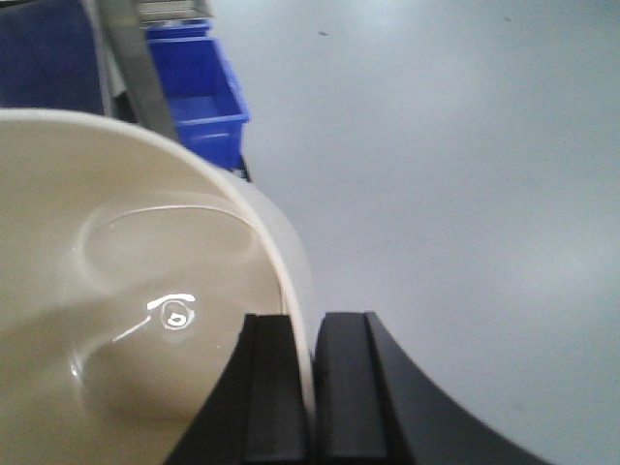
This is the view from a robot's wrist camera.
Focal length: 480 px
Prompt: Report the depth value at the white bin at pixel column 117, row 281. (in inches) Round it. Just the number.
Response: 7

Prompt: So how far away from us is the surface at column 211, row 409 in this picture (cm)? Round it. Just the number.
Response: 8

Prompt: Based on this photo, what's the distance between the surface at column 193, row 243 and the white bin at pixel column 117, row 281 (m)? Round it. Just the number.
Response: 0.03

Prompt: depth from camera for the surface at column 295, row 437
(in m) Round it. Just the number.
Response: 0.08

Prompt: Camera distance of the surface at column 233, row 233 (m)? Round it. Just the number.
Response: 0.18

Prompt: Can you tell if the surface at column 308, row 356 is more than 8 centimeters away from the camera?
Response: yep

